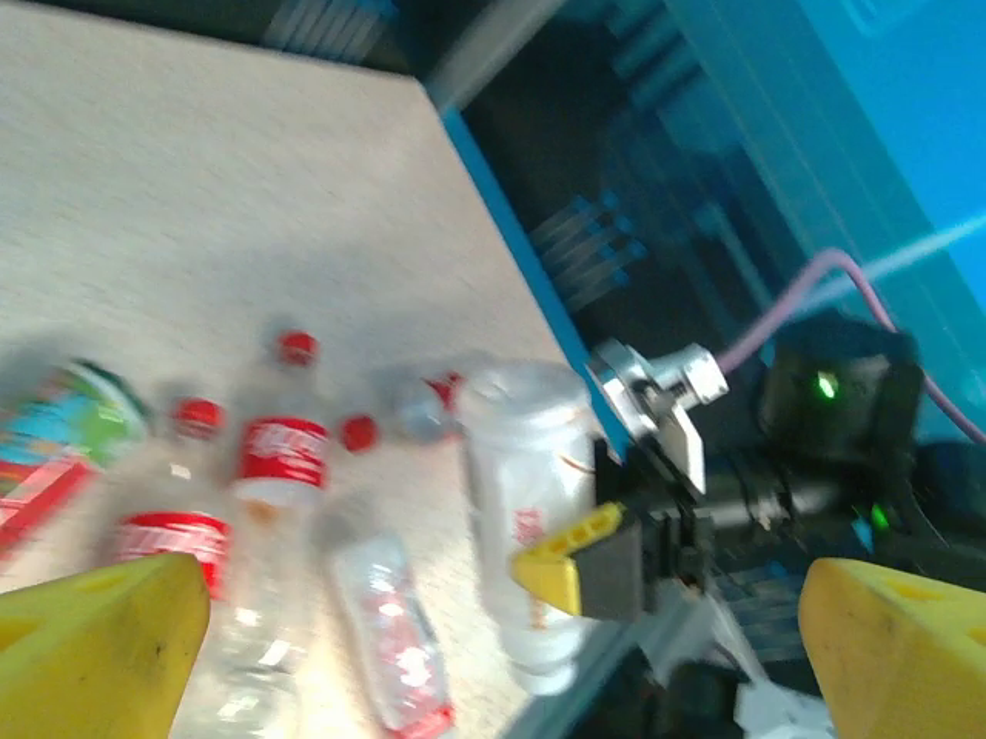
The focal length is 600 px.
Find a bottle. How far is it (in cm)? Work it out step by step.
Location: (398, 653)
Endpoints: (356, 656), (431, 630)
Size in pixels = sqrt((431 - 356)^2 + (656 - 630)^2) = 79 px
Actual size: about 6.0 cm
Distance = focal length * actual size / size in pixels = 600 * 6.0 / 79 = 45.6 cm
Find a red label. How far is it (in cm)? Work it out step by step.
Location: (282, 447)
Endpoints: (244, 445), (325, 455)
Size in pixels = sqrt((325 - 244)^2 + (455 - 445)^2) = 82 px
Actual size: about 5.4 cm
Distance = focal length * actual size / size in pixels = 600 * 5.4 / 82 = 39.5 cm
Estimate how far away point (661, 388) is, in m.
0.300
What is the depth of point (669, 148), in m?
0.715
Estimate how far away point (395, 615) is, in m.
0.417
